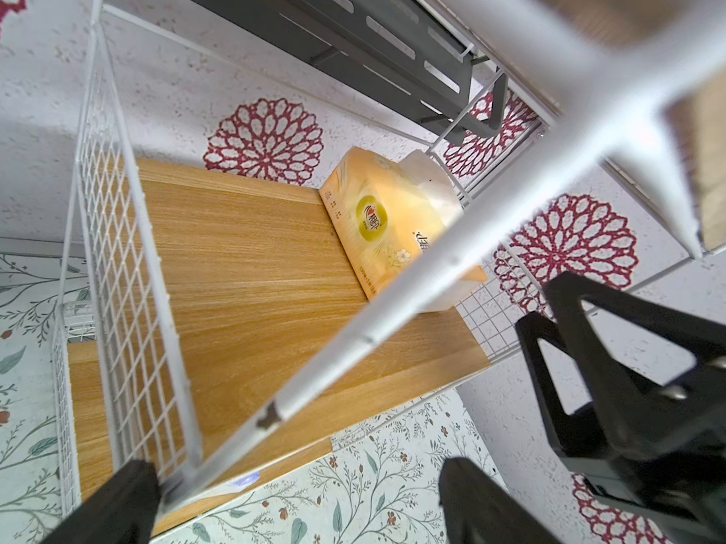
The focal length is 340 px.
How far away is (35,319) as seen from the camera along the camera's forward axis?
31.0 cm

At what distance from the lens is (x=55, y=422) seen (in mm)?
272

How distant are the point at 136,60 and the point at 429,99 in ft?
0.93

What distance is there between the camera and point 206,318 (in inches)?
6.63

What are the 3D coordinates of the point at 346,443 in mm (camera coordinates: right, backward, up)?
(-28, -488, -232)

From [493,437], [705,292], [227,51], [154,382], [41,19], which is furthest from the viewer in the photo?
[493,437]

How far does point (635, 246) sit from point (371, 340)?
0.69 meters

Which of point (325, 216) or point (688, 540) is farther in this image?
point (325, 216)

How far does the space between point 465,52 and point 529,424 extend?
1.978 feet

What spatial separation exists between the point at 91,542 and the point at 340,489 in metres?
0.44

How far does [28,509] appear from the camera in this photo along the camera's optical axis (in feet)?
0.77

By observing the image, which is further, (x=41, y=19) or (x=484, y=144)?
(x=484, y=144)

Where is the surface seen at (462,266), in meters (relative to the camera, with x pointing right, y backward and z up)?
(0.016, -0.059, 0.001)

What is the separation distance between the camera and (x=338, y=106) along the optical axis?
1.443ft

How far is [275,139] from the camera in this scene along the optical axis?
445mm

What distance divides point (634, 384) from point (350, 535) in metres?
0.38

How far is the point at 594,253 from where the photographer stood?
0.65 m

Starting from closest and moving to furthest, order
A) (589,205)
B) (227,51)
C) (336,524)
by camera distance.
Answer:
1. (227,51)
2. (336,524)
3. (589,205)

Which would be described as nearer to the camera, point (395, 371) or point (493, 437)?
point (395, 371)

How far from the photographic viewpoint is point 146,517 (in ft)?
0.26

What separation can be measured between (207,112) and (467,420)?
0.67m

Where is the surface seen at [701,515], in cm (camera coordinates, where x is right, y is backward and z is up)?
(13.7, -16.4, -9.5)

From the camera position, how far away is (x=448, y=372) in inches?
10.91
